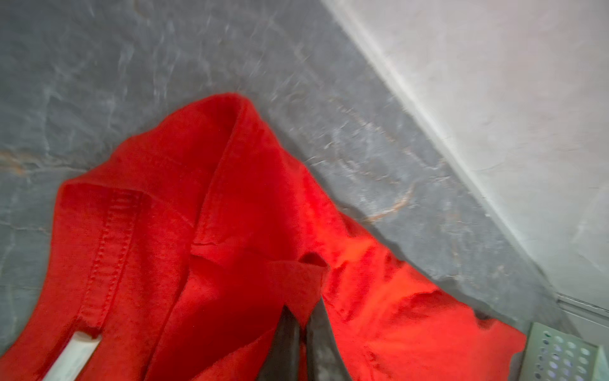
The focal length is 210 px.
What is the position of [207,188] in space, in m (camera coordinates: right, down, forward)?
(-0.053, 0.004, 0.118)

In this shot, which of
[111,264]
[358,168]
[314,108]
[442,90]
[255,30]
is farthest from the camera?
[442,90]

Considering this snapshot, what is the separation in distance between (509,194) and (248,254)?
376mm

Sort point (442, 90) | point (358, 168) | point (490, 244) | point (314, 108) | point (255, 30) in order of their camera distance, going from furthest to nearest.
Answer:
point (490, 244)
point (442, 90)
point (358, 168)
point (314, 108)
point (255, 30)

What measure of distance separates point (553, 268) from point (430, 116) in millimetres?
488

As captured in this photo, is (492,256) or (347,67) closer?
(347,67)

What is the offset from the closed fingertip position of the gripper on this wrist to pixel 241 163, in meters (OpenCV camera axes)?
(-0.033, -0.060, 0.021)

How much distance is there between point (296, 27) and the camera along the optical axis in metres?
0.148

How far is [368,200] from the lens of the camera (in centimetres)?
19.2

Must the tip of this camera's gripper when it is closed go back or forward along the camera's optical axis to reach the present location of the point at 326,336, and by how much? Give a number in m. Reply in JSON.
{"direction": "back", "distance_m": 0.026}

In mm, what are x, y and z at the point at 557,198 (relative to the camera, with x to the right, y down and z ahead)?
(323, 21, 272)

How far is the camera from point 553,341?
1.315ft

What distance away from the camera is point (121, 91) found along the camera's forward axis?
105 mm

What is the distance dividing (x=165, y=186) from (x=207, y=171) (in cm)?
2.1

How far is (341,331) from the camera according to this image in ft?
0.576

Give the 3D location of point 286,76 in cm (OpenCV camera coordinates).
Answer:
(-1.2, -6.7, 14.7)

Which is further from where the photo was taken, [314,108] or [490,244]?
[490,244]

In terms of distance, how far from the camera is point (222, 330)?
130mm

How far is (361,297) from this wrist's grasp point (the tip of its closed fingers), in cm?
10.7

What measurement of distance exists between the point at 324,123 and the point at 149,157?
11.4cm

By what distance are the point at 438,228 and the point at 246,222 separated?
0.751 feet

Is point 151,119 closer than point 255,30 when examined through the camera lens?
Yes

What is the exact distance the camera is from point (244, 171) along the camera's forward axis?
0.387ft

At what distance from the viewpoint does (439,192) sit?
0.809 feet

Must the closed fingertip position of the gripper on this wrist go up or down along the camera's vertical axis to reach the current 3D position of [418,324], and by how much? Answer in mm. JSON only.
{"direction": "down", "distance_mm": 85}

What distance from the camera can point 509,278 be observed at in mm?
367

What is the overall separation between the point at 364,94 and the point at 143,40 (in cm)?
15.3
